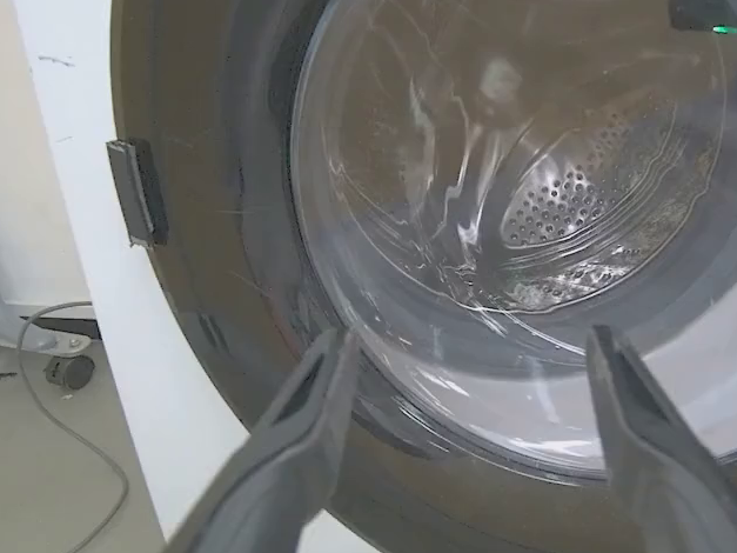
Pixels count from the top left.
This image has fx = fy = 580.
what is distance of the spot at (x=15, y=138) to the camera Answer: 38.2 in
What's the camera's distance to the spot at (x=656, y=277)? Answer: 15.6 in
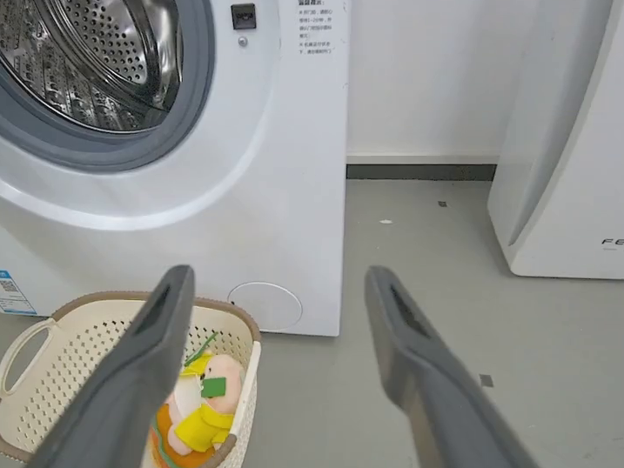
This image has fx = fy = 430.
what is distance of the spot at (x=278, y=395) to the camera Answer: 24.3 in
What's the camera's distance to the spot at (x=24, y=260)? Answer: 24.3 in
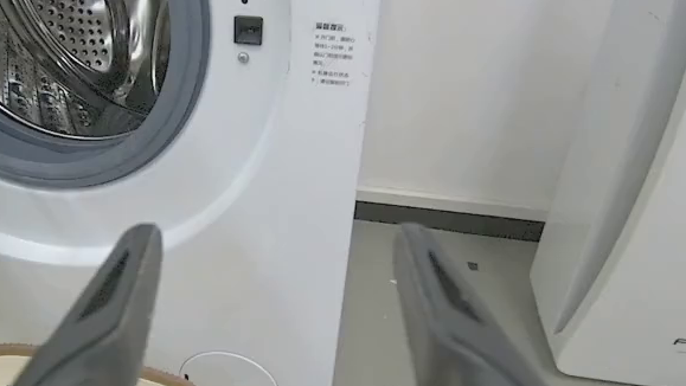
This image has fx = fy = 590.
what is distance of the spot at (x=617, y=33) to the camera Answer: 28.1 in
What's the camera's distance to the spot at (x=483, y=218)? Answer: 42.5 in
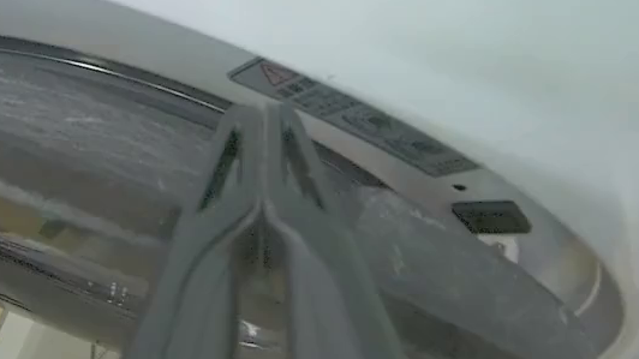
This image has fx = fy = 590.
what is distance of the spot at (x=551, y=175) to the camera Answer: 6.1 in
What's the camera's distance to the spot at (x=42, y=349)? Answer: 44.9 in
